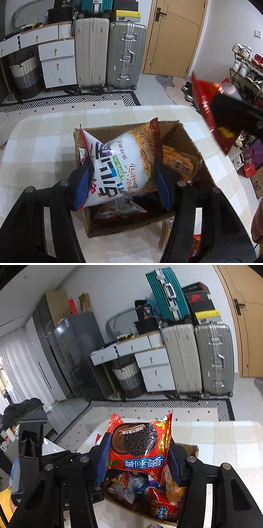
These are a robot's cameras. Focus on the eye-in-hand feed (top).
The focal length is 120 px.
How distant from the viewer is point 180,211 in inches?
2.04

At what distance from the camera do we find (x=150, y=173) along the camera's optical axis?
0.110 metres

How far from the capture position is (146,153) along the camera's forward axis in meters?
0.114

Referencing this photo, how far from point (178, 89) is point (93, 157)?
2.116 meters

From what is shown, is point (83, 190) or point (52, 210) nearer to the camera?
point (52, 210)

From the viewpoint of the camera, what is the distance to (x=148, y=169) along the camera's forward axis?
0.110m

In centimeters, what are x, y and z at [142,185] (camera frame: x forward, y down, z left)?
(10.7, 5.0, -1.0)

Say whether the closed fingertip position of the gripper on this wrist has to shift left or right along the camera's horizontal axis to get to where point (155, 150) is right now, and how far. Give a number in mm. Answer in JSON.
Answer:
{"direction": "right", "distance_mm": 30}

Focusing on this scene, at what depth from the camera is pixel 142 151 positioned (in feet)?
0.371

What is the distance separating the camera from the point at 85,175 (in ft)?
0.274

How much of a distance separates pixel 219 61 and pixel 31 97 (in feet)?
10.319

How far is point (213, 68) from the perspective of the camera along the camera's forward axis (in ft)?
5.973

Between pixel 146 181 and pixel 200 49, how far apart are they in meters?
3.037

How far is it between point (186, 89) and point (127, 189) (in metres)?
2.233

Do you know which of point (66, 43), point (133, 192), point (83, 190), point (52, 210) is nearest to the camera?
point (52, 210)

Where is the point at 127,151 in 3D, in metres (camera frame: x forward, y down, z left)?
(0.109, 0.018, 0.003)

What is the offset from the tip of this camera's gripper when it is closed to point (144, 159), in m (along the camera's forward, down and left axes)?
(-0.020, -0.007, -0.019)

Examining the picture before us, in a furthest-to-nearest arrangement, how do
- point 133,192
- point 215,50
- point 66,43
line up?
1. point 215,50
2. point 66,43
3. point 133,192

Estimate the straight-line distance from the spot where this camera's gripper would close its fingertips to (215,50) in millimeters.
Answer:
2748

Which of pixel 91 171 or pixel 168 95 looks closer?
pixel 91 171

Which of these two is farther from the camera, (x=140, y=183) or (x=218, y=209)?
(x=140, y=183)

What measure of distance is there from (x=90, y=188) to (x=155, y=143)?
0.074 metres

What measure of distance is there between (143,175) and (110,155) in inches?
1.39

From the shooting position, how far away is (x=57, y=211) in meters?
0.046

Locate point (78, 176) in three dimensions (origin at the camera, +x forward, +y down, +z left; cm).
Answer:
(8.0, 3.3, 3.8)

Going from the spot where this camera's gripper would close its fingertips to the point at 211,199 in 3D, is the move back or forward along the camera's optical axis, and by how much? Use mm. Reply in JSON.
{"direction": "back", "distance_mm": 74}

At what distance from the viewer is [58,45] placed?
85.9 cm
